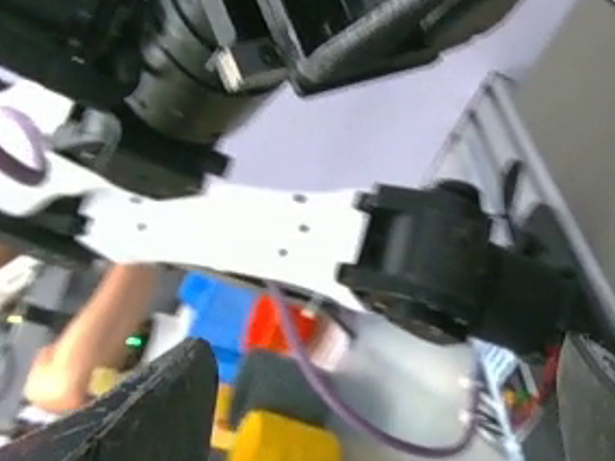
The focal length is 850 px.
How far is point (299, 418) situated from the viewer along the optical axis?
2.796ft

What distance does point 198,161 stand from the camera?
0.350 metres

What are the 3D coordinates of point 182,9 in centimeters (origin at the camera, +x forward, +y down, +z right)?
(26.6, -6.7, -3.7)

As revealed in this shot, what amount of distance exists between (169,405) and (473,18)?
13.0cm

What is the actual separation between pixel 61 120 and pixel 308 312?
0.609 m

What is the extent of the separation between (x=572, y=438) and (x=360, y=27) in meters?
0.108

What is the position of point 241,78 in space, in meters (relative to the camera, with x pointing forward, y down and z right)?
(0.215, -0.038, -0.016)

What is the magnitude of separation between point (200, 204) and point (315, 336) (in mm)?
494

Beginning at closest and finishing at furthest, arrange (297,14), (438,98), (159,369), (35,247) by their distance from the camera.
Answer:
1. (159,369)
2. (297,14)
3. (35,247)
4. (438,98)

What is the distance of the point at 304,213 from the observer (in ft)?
1.692

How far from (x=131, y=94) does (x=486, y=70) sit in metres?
0.540

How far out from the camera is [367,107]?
0.813 m

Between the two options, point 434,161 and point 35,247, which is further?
point 434,161

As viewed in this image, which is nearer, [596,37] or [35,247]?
[35,247]

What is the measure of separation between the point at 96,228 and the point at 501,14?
385 mm

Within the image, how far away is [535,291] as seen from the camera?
0.519 meters

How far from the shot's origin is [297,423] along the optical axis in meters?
0.812

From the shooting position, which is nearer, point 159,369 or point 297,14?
point 159,369

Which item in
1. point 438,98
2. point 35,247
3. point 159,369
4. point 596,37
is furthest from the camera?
point 438,98

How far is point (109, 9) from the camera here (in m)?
0.292

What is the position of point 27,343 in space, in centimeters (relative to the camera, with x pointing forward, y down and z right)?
(83.8, 10.7, -26.3)

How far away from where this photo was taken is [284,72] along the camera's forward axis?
0.712 ft

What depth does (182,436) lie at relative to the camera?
12.7 centimetres
